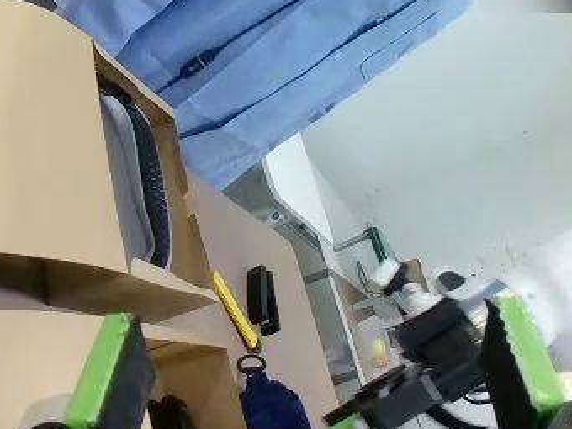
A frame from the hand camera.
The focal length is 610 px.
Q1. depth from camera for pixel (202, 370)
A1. 60.6 cm.

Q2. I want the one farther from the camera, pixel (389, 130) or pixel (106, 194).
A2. Pixel (389, 130).

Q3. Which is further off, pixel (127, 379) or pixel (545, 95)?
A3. Pixel (545, 95).

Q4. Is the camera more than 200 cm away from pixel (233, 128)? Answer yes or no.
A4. No.

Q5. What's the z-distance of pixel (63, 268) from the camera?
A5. 49.4 cm.

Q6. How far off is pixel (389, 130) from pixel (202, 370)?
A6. 343.4 cm.

